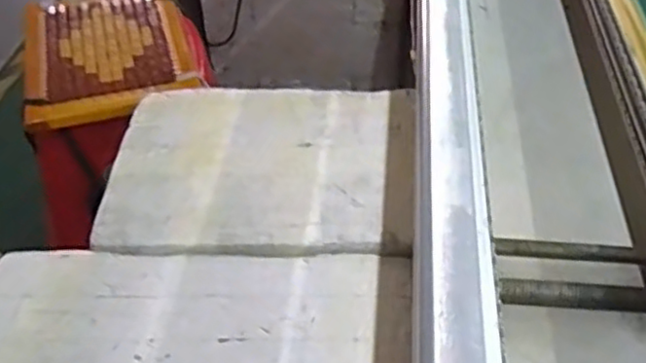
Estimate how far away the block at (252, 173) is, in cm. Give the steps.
Edge pixels: (110, 173), (412, 171)
Real size ≈ 37.7 cm
Size in the image = sqrt((412 - 110)^2 + (173 - 171)^2) = 302 px
Focal length ≈ 680 px
Distance = focal length * real size / size in the image = 680 * 37.7 / 302 = 84.9 cm
